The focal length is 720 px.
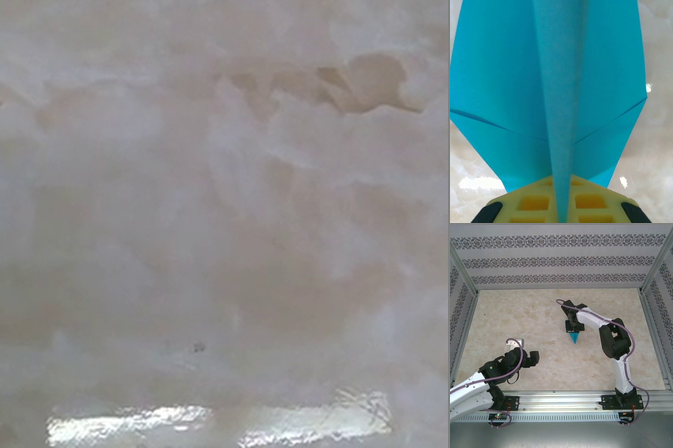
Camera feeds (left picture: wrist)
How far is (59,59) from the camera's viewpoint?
0.822 ft

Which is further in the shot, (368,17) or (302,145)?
(368,17)

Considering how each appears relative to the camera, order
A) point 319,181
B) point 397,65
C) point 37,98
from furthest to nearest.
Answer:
point 397,65, point 319,181, point 37,98

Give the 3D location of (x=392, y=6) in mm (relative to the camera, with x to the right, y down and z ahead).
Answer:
(71, -92, 301)

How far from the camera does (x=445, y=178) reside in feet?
0.931

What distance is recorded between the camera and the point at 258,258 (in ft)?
0.825

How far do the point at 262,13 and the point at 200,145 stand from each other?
64 mm

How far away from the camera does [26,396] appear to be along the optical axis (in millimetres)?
217

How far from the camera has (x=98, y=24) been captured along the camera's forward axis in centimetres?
25.9

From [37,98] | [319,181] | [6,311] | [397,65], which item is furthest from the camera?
[397,65]

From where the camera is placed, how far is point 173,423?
0.748 feet

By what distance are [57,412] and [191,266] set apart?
0.207 feet

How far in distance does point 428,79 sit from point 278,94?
0.223 ft

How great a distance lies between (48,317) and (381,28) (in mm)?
177

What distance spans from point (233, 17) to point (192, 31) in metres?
0.018

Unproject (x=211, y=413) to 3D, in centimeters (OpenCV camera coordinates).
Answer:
(-0.4, 6.0, 23.2)

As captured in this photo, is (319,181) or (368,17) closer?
(319,181)

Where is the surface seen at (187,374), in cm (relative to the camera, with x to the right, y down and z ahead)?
(-1.2, 4.8, 23.4)

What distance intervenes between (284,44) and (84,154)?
0.092 meters

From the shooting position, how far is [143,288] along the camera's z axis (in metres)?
0.237

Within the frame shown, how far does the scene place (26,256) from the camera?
0.750ft

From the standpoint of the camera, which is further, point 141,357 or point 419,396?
point 419,396

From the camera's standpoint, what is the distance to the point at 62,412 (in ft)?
0.720
